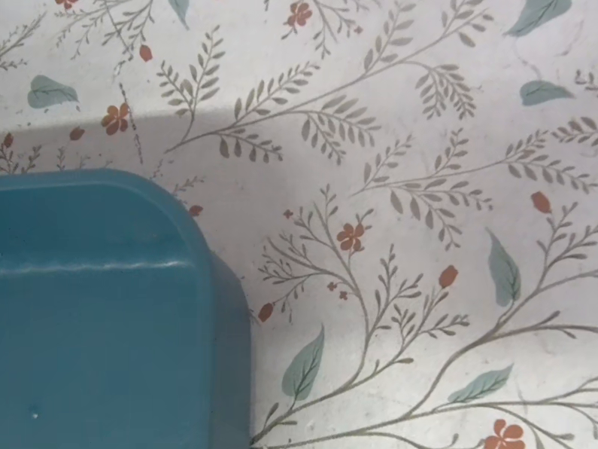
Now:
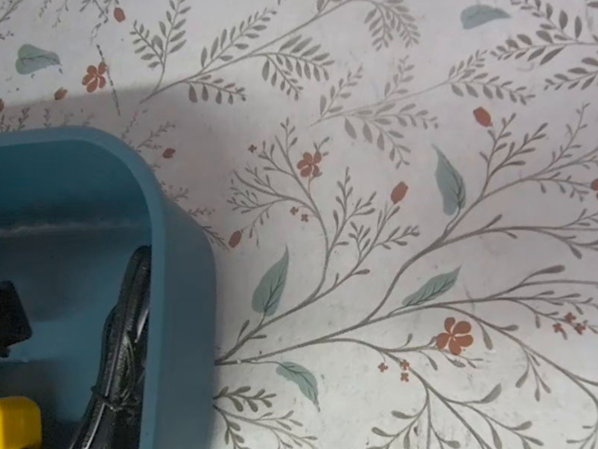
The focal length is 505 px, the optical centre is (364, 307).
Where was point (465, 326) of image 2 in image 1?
[517, 430]
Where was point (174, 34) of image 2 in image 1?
[206, 80]
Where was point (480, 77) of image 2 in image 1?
[539, 160]
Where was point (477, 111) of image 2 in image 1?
[535, 196]
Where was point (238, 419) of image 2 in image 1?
out of view
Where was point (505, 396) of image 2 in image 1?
out of view
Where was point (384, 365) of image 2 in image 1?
out of view
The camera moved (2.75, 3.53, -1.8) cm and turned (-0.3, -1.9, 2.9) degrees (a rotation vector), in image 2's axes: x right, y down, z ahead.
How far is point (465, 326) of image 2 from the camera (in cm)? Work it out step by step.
In image 1: (517, 430)
Lens distortion: small, but non-square pixels can throw off triangulation
Depth by eye ~ 22.5 cm
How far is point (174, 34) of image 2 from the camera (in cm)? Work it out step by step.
In image 1: (206, 80)
Lens distortion: small, but non-square pixels can throw off triangulation
Depth by eye ~ 28.3 cm
